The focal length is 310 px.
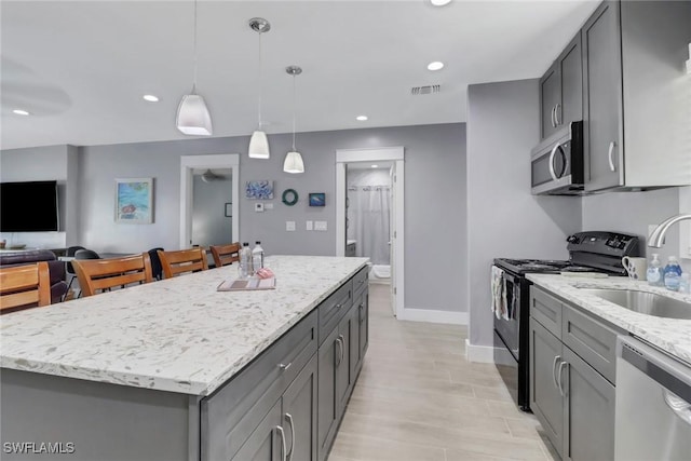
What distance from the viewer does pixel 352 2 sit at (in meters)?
1.81

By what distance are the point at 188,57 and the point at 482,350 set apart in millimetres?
3522

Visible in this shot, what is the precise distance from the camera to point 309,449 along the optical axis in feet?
4.08

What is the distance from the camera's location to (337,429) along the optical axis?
5.74 ft

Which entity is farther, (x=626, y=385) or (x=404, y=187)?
(x=404, y=187)

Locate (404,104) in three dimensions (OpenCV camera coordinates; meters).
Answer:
(0.64, -1.37, 3.32)

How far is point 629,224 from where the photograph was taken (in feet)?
6.59

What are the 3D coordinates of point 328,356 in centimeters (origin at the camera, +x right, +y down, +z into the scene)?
(-8, 62, 150)

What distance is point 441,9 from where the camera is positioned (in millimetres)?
1854

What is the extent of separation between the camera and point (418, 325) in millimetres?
3760

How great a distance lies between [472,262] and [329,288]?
182 cm

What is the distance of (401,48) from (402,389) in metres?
2.54

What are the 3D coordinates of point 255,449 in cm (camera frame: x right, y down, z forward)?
(-24, 58, 81)

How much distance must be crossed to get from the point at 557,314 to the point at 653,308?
0.44 meters

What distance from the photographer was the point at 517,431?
6.01ft

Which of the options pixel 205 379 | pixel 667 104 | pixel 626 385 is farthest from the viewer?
pixel 667 104

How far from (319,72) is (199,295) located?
2.14 meters

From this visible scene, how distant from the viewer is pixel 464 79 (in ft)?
9.05

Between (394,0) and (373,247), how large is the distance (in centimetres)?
527

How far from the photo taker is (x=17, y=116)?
3795mm

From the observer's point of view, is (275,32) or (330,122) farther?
(330,122)

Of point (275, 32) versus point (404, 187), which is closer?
point (275, 32)

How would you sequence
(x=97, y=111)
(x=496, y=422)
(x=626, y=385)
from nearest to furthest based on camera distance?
1. (x=626, y=385)
2. (x=496, y=422)
3. (x=97, y=111)
